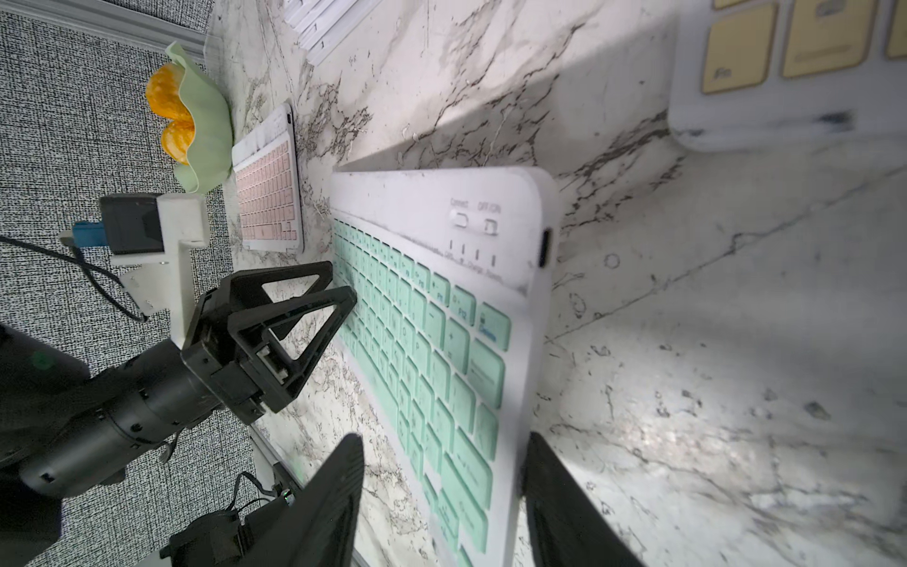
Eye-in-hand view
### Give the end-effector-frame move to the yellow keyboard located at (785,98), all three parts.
right 0.094 metres, then up 0.090 metres, then forward 0.036 metres

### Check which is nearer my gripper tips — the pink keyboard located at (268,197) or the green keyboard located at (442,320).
the green keyboard

